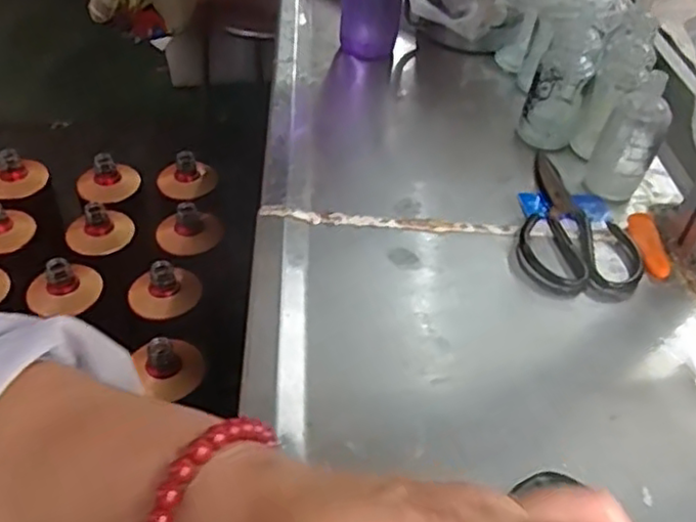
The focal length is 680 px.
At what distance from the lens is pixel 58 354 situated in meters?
0.294

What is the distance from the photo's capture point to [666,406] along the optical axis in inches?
24.95

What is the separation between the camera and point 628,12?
766mm

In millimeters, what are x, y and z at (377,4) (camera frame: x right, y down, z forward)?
(36, -314, 831)

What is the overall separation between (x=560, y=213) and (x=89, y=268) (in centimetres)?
52.7

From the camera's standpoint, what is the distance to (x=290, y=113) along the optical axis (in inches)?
27.67

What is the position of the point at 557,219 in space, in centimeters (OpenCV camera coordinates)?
(19.5, -3.9, 63.7)

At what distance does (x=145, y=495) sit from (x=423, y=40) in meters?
0.751

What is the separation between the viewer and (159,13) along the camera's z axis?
4.850ft

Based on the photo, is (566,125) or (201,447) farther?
(566,125)

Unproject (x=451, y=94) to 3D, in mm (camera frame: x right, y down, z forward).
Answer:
(135, -216, 885)

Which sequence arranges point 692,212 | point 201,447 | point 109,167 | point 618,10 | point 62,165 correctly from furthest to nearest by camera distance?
point 62,165, point 109,167, point 618,10, point 692,212, point 201,447

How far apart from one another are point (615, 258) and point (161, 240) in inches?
20.91

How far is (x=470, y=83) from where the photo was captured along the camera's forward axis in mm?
876

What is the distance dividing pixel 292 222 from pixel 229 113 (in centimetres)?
139.7

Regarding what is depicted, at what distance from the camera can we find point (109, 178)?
0.875m

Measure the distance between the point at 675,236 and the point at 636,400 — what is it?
0.522ft

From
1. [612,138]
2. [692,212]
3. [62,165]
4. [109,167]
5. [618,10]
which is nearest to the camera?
[692,212]

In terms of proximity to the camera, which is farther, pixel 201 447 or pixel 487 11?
pixel 487 11

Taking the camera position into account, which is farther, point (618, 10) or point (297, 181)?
point (618, 10)

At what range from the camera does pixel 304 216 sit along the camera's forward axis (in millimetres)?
588

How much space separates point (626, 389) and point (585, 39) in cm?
40.6

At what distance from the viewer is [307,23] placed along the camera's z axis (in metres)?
0.894
